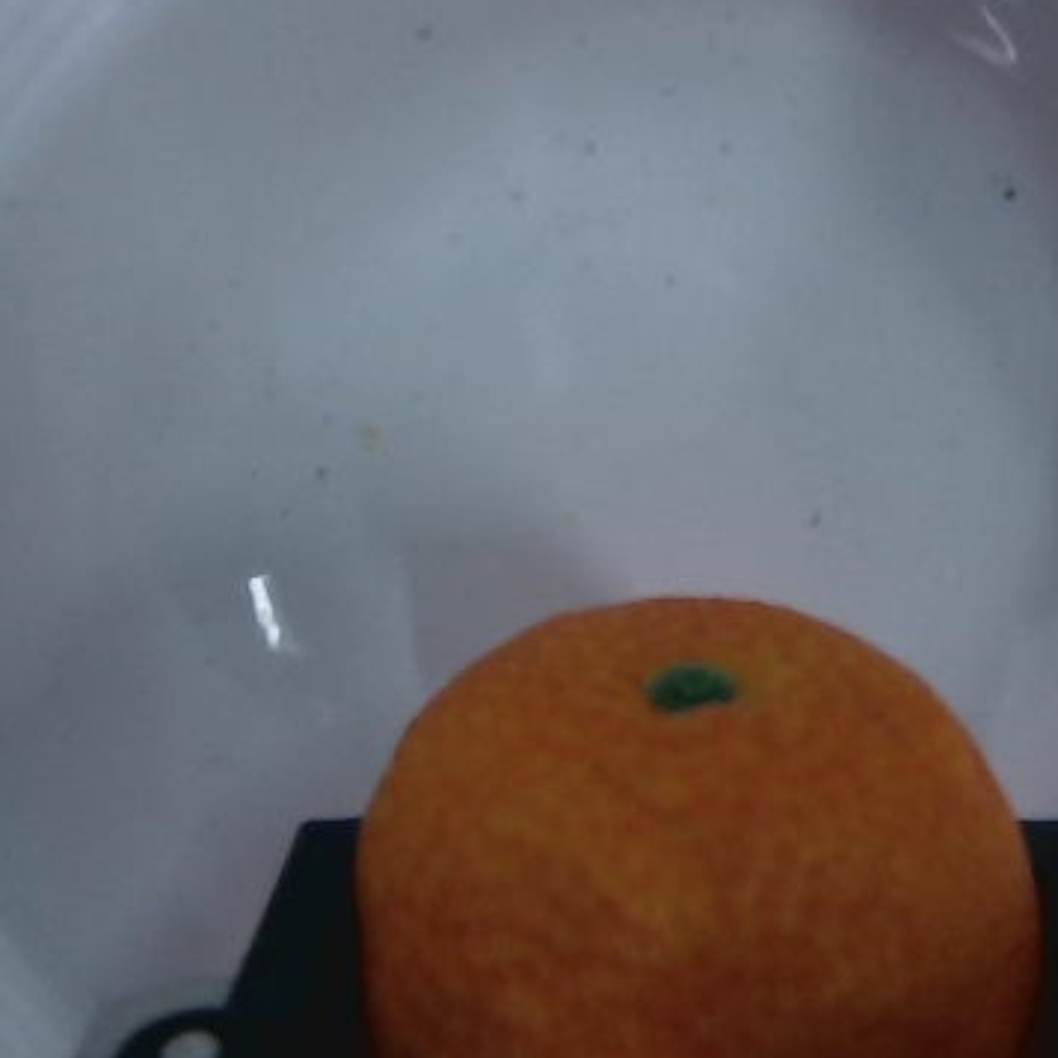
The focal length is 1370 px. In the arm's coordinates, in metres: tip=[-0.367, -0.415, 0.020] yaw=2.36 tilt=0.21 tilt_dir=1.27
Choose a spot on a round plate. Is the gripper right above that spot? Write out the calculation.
Round plate: at (294, 185)
Spot straight below the gripper: (674, 882)
Offset right in the image ≈ -0.038 m
Offset up in the image ≈ 0.082 m
Image right, in the arm's axes = (cos(yaw), sin(yaw)) = (cos(2.36), sin(2.36)) = (-0.710, 0.704)
Image up, in the arm's axes = (-sin(yaw), cos(yaw)) = (-0.704, -0.710)
Move = offset right × image right + offset up × image up = -0.038 × (-0.710, 0.704) + 0.082 × (-0.704, -0.710) = (-0.031, -0.085) m
Target = tip + move = (-0.367, -0.415) + (-0.031, -0.085) = (-0.398, -0.500) m
Distance to move = √((-0.031)² + (-0.085)²) = 0.090 m
Lined up (within 0.02 m)? 0.090 ≥ 0.02, so no
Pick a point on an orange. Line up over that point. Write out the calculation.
Orange: at (689, 852)
Spot straight below the gripper: (674, 882)
Offset right in the image ≈ -0.006 m
Offset up in the image ≈ 0.031 m
Image right, in the arm's axes = (cos(yaw), sin(yaw)) = (cos(2.36), sin(2.36)) = (-0.710, 0.704)
Image up, in the arm's axes = (-sin(yaw), cos(yaw)) = (-0.704, -0.710)
Move = offset right × image right + offset up × image up = -0.006 × (-0.710, 0.704) + 0.031 × (-0.704, -0.710) = (-0.018, -0.026) m
Target = tip + move = (-0.367, -0.415) + (-0.018, -0.026) = (-0.385, -0.441) m
Distance to move = √((-0.018)² + (-0.026)²) = 0.032 m
Lined up already (within 0.02 m)? 0.032 ≥ 0.02, so no
